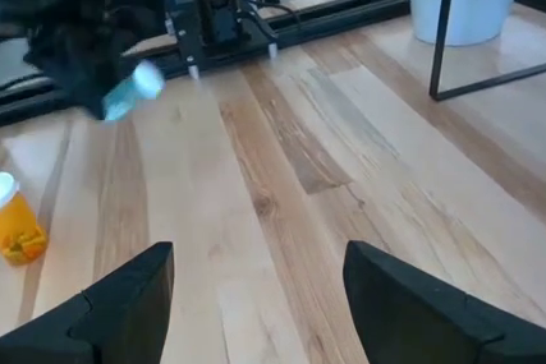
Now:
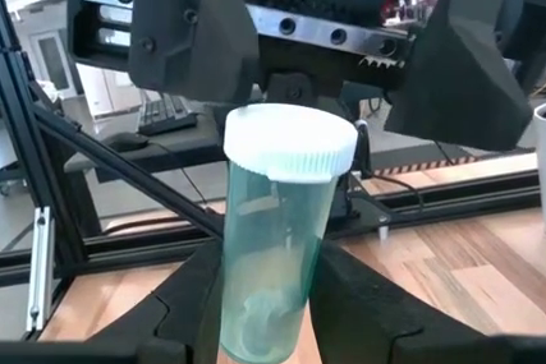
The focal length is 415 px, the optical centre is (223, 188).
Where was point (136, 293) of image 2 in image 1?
[38, 140]
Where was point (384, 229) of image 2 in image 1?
[273, 47]
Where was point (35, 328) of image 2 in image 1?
out of view
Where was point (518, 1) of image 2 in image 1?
moved
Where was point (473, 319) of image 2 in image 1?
[341, 108]
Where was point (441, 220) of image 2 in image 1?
[327, 35]
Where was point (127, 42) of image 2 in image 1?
out of view
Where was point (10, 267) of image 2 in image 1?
out of view
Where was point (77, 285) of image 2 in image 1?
out of view
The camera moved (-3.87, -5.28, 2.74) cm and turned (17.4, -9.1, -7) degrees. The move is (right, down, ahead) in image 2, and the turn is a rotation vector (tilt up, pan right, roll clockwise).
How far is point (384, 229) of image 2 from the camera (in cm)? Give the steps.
In image 1: (273, 47)
Lens distortion: small
Without the rotation = (273, 47) rotated by (-17.4, 9.1, 7) degrees = (347, 187)
Disparity in y = 187 - 229 = -42 px
Pixels from centre = 187 - 188 = -1 px
Depth = (focal length * move down - pixels from centre * move ahead) / disparity = (415 * (-5.28) - (-1) * 2.74) / (-42) = (-2191.2 - (-2.74)) / (-42) = -2188.46 / (-42) = 52.1 cm
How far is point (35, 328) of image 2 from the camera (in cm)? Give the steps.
In image 1: out of view, so can't triangulate
Depth ~ 47.0 cm
